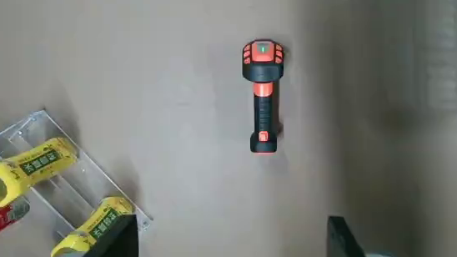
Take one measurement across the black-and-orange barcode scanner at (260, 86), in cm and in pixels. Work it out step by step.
Real span ~ 19.2 cm
Edge pixels: (258, 152), (263, 39)
Span in pixels = sqrt((263 - 258)**2 + (152 - 39)**2) = 113 px
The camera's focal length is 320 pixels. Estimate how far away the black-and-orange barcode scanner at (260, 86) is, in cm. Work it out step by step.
Distance = focal length * real span / span in pixels = 320 * 19.2 / 113 = 54.4 cm
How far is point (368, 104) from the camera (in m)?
0.61
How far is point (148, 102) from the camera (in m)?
0.62
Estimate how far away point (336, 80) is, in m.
0.61
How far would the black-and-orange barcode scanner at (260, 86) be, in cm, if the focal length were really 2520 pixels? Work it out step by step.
Distance = focal length * real span / span in pixels = 2520 * 19.2 / 113 = 428.2 cm
